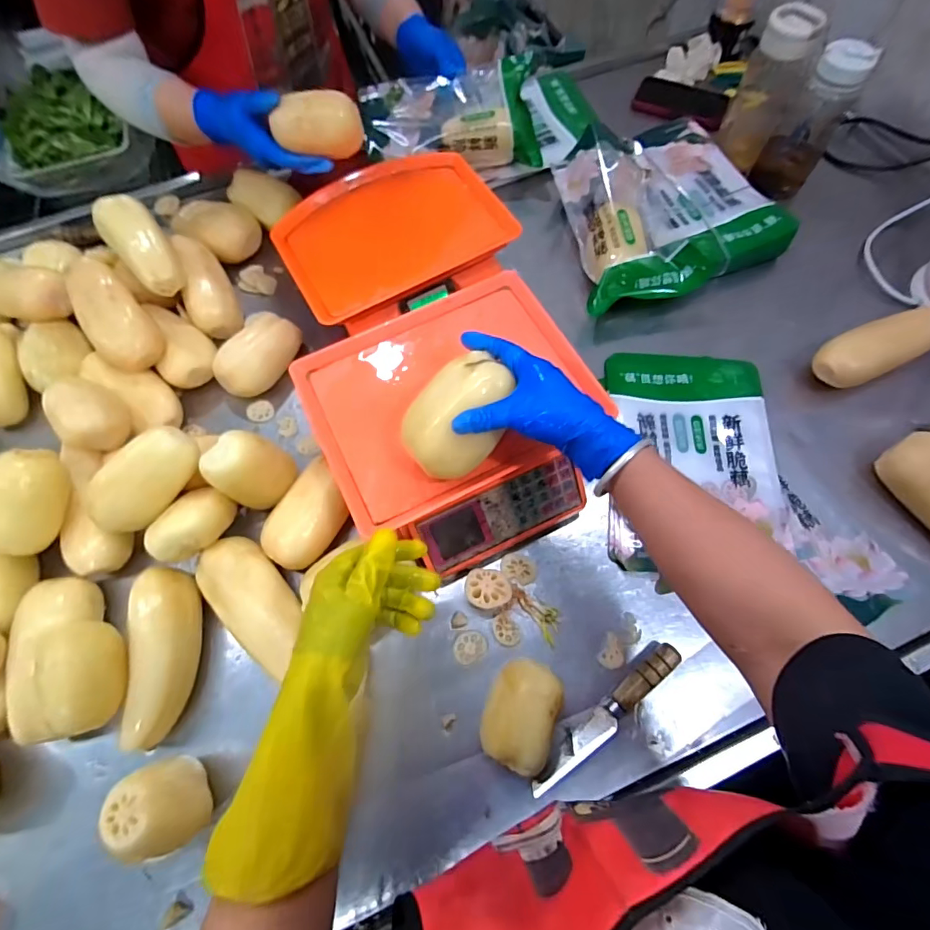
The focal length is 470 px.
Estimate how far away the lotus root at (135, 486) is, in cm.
54.6
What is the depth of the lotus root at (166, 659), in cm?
51.1
